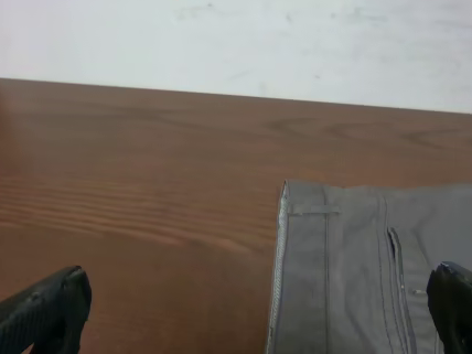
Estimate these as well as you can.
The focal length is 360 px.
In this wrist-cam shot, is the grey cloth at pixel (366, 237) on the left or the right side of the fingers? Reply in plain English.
Going by the photo, right.

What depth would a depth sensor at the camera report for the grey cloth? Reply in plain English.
It's 34.4 centimeters away.

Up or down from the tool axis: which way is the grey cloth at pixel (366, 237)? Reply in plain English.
Go down.

